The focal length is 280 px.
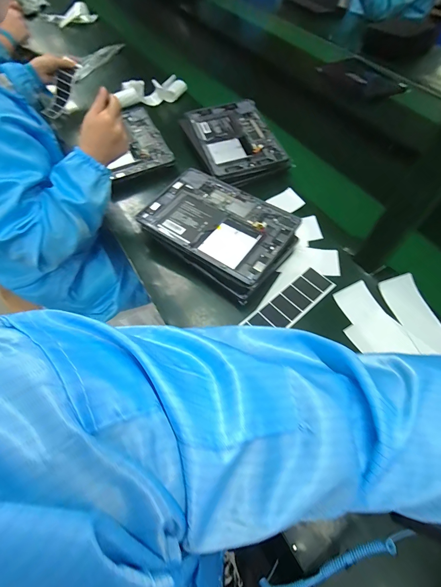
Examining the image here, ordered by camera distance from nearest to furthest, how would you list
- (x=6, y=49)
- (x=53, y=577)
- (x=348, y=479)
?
(x=53, y=577) < (x=348, y=479) < (x=6, y=49)

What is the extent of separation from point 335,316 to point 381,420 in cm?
32.5

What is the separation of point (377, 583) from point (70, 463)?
1.692 ft

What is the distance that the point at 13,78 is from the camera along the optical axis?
2.465ft

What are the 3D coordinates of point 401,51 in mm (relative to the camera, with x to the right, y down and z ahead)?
(704, -944, 1109)

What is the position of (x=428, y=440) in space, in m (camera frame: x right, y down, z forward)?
(0.122, 0.086, 0.167)

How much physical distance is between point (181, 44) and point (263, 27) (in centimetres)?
47.6

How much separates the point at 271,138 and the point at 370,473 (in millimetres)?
675

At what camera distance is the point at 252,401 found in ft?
0.454

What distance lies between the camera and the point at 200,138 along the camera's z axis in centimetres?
66.2

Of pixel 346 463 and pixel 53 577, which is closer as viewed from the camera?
pixel 53 577

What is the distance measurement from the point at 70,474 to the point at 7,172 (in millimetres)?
534

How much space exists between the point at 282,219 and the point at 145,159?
369mm

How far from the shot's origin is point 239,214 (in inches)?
20.30

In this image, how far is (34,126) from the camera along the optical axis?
0.494 meters

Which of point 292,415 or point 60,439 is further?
point 292,415

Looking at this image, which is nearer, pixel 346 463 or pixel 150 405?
pixel 150 405

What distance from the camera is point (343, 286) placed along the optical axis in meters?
0.490

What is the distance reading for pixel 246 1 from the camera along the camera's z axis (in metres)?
1.501

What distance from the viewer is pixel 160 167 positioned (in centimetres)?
64.2

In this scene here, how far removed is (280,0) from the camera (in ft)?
4.965

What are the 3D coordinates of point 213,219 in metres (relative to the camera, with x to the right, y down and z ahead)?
(-0.013, -0.134, 0.513)

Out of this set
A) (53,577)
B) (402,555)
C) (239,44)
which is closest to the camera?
(53,577)
